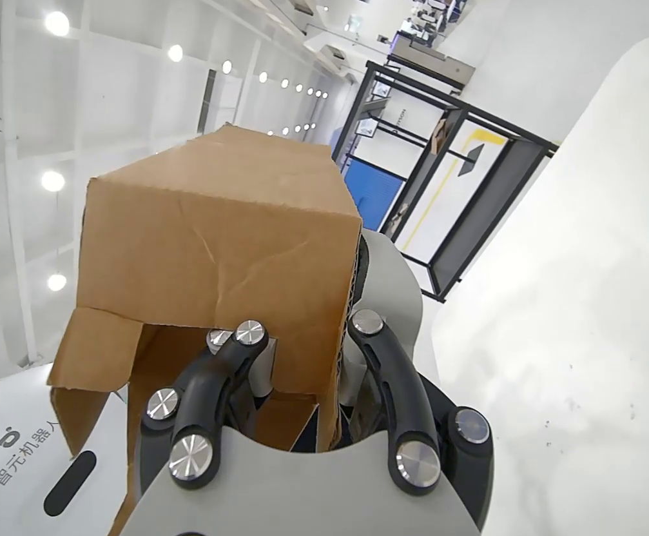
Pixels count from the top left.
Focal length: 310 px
camera-to-surface at [109, 298] distance: 0.1 meters
the surface at [26, 8] distance from viewpoint: 2.3 meters
direct distance the surface at [513, 105]–the surface at [26, 8]: 4.1 meters
the surface at [513, 105] camera distance: 2.3 meters
